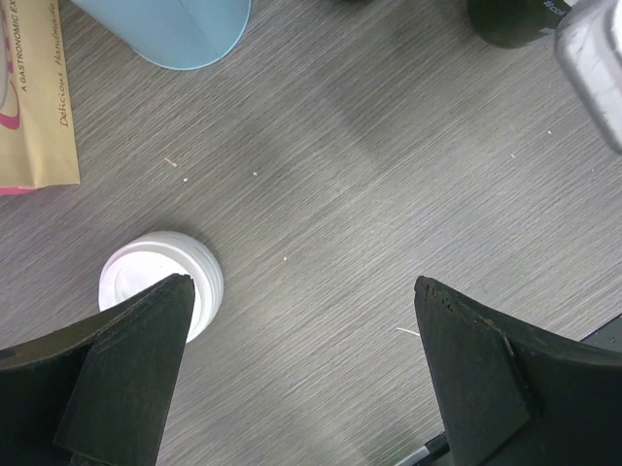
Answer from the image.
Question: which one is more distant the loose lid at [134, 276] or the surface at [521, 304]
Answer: The surface at [521, 304]

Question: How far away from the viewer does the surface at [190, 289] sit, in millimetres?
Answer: Approximately 147 mm

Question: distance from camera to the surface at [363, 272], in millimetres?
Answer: Approximately 320 mm

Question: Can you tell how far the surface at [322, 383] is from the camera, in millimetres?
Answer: Approximately 335 mm

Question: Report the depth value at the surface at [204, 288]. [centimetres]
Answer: Approximately 28.3 cm

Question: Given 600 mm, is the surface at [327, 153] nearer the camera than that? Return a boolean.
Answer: True

